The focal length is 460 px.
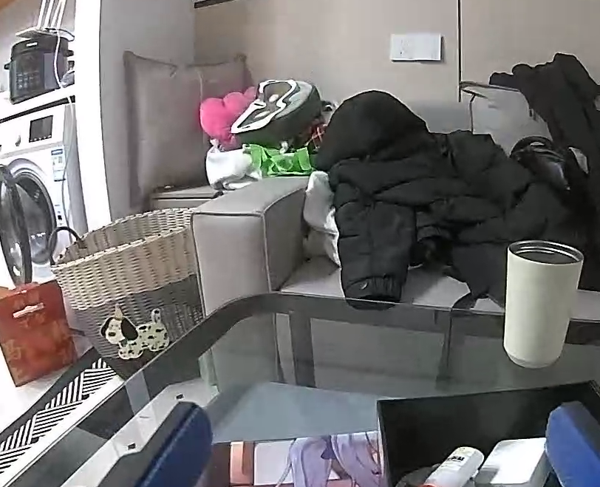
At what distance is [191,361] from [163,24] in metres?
1.403

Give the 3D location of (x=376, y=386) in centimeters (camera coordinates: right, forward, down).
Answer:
(7.9, 46.2, 15.3)

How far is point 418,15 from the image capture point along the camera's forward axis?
1358 millimetres

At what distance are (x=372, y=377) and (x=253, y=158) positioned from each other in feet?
3.163

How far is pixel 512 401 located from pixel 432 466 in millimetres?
80

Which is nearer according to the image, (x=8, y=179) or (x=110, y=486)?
(x=110, y=486)

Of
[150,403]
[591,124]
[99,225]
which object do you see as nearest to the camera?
[150,403]

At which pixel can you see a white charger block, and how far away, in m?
(510, 462), 0.268 m

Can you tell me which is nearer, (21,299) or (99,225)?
(21,299)

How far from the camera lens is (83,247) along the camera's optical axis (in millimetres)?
1272

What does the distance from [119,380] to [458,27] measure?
1.532 meters

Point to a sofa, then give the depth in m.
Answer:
(454, 289), 0.866 m

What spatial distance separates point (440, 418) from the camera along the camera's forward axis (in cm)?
30.8

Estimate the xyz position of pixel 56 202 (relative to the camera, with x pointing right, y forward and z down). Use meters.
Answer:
(-0.855, 1.419, -0.153)

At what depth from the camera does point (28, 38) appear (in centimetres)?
145.6

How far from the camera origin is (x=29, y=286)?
123.1 centimetres

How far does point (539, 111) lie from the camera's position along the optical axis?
989 millimetres

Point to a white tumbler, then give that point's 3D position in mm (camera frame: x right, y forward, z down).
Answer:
(540, 303), at (242, 411, 59)

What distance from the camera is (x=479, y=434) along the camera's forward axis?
30.7cm

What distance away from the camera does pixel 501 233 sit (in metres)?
0.863
